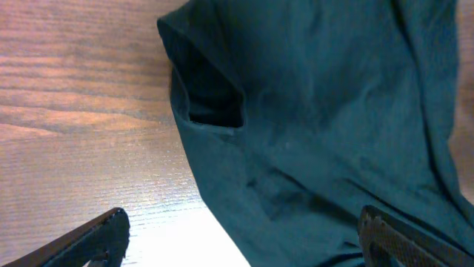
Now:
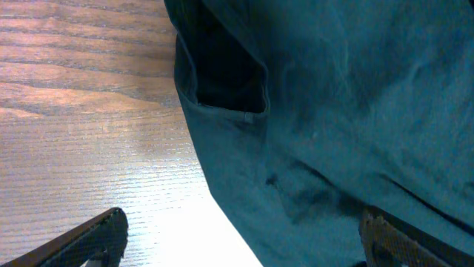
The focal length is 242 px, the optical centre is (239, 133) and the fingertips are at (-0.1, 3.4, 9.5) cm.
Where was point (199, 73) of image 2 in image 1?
[191, 97]
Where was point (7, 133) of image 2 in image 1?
[30, 149]
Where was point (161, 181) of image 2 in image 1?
[159, 187]
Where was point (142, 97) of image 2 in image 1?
[143, 117]
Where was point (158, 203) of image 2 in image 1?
[156, 207]
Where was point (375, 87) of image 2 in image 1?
[334, 106]
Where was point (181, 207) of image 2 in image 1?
[176, 210]
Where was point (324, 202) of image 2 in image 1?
[297, 202]
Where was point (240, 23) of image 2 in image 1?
[222, 58]
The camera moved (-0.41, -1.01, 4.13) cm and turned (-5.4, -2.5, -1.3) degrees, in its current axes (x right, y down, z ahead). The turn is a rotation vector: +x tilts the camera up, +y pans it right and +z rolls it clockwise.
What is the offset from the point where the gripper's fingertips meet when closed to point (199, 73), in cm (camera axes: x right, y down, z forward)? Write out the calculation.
In image 1: (191, 97)
Lens distortion: small
With the camera's turn undone = (191, 97) rotated by (5.4, 2.5, 1.3) degrees = (202, 73)
Disparity in x = 202 - 199 = 3 px, too small to triangulate
Estimated depth ≈ 19.2 cm
Right of the camera = (x - centre x) * depth / focal length = (199 - 239) * 19.2 / 242 = -3.2 cm
Down from the camera = (y - centre y) * depth / focal length = (73 - 133) * 19.2 / 242 = -4.8 cm
Offset = (right, down, depth) - fingertips = (-3.2, -4.8, 19.2) - (-0.1, 3.4, 9.5) = (-3.1, -8.2, 9.7) cm
Between the fingers? no
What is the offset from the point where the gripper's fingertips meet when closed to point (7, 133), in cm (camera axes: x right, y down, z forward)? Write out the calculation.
In image 1: (30, 149)
Lens distortion: small
With the camera's turn undone = (30, 149) rotated by (5.4, 2.5, 1.3) degrees = (48, 122)
Disparity in x = 48 - 7 = 41 px
Pixels from centre = 48 - 239 = -191 px
Depth = (focal length * move right - pixels from centre * move ahead) / disparity = (242 * (-0.41) - (-191) * 4.13) / 41 = (-99.22 - (-788.83)) / 41 = 689.61 / 41 = 16.8 cm
Right of the camera ≈ -16.3 cm
Down from the camera ≈ 0.0 cm
Offset = (right, down, depth) - fingertips = (-16.3, 0.0, 16.8) - (-0.1, 3.4, 9.5) = (-16.2, -3.4, 7.3) cm
Between the fingers? no
